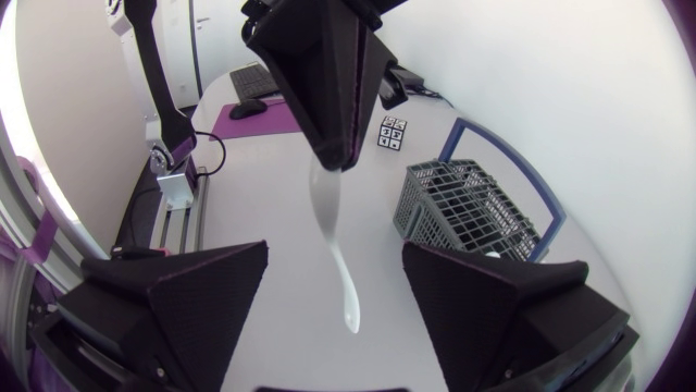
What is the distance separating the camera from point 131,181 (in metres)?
1.511

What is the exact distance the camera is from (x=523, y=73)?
56.5 centimetres

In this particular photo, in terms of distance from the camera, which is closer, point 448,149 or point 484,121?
point 448,149

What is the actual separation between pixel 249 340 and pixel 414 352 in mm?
217

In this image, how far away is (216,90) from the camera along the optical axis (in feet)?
3.000

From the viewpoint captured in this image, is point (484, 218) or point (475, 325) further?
point (484, 218)

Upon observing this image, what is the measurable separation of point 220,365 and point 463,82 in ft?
3.479

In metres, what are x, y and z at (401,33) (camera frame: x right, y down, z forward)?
(0.351, -0.828, 1.152)

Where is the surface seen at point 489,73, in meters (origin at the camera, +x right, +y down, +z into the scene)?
(0.544, -0.394, 0.702)

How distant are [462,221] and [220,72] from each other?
110.79 inches

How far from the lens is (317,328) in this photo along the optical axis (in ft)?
0.937

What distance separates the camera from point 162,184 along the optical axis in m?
0.352

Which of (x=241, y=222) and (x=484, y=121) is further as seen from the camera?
(x=484, y=121)

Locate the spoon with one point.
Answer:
[328, 219]

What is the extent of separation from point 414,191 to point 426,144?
1.186ft

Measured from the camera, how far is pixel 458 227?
0.918 feet

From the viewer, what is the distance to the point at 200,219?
0.386 metres

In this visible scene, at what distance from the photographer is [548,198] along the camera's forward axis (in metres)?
0.190
